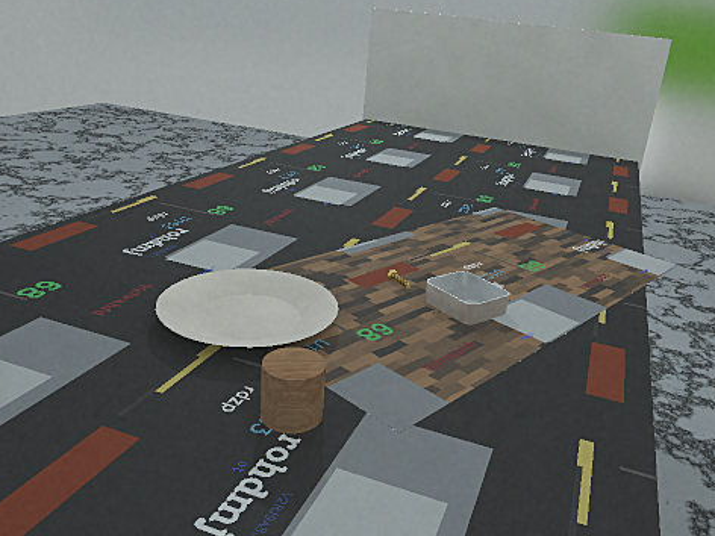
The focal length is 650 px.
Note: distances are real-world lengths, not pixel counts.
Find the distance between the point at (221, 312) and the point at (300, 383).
~23.6 cm
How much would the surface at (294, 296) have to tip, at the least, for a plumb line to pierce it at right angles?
~21°
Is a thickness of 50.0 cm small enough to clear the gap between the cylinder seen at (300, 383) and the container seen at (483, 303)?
no
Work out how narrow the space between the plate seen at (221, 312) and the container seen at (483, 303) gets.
~12.5 cm
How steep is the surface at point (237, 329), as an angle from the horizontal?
~0°
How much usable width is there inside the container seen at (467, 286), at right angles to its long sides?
~7.3 cm
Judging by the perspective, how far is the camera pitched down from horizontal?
~22°
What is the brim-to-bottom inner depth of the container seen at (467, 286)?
~2.5 cm
